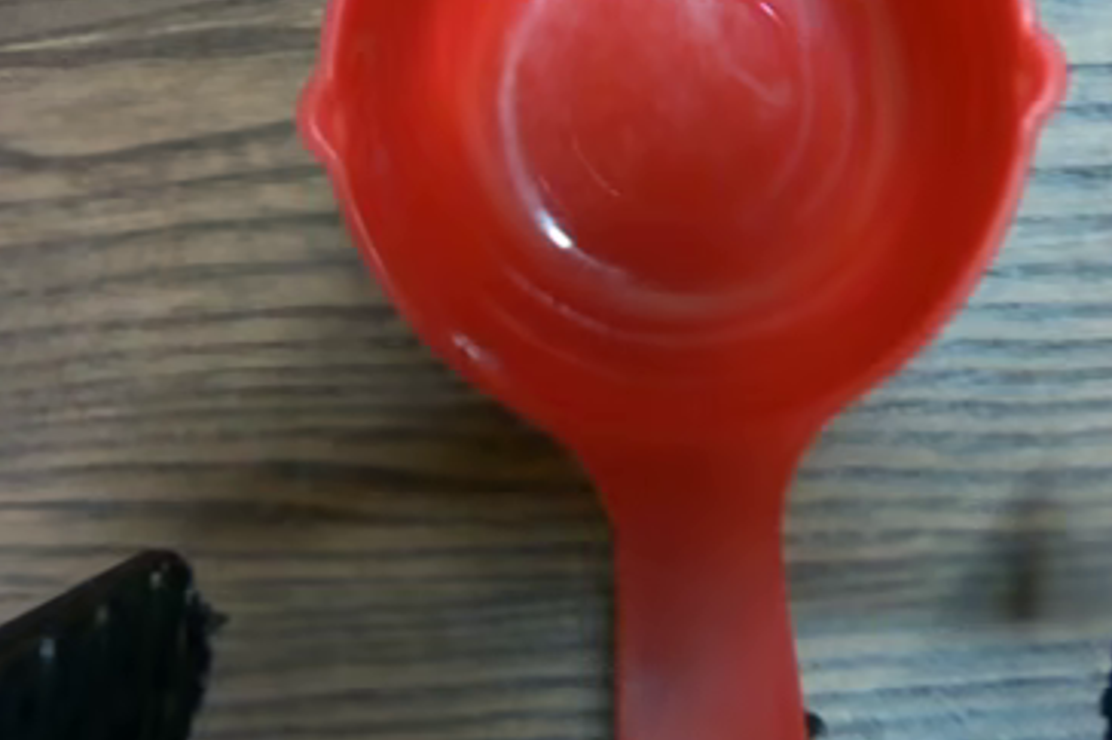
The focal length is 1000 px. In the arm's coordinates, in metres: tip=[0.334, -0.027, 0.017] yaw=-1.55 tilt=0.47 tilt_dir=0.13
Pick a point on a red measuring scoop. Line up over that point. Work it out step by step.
Red measuring scoop: at (679, 102)
Spot straight below the gripper: (668, 612)
Offset right in the image ~ -0.001 m
Offset up in the image ~ 0.052 m
Image right, in the arm's axes = (cos(yaw), sin(yaw)) = (cos(-1.55), sin(-1.55)) = (0.021, -1.000)
Image up, in the arm's axes = (-sin(yaw), cos(yaw)) = (1.000, 0.021)
Move = offset right * image right + offset up * image up = -0.001 * (0.021, -1.000) + 0.052 * (1.000, 0.021) = (0.052, 0.002) m
New position = tip + move = (0.334, -0.027) + (0.052, 0.002) = (0.386, -0.025) m
Length of the move = sqrt(0.052**2 + 0.002**2) = 0.052 m
Lined up already (within 0.02 m)? 0.052 >= 0.02, so no
